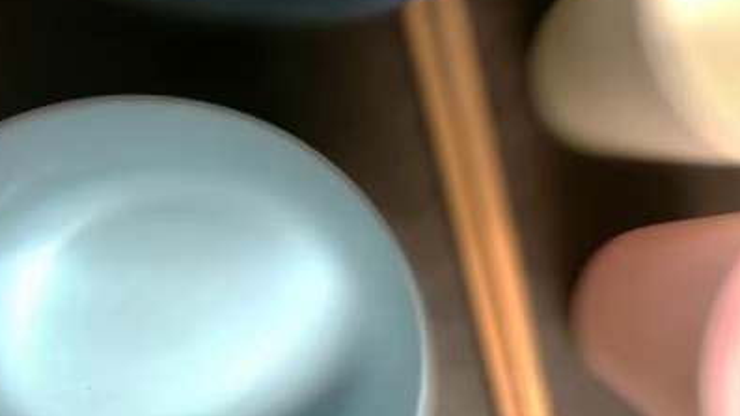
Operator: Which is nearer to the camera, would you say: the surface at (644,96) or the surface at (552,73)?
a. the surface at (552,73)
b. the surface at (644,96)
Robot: b
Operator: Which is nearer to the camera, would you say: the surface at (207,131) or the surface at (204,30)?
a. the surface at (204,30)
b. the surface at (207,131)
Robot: b
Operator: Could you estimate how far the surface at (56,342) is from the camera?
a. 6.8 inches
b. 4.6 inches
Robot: a
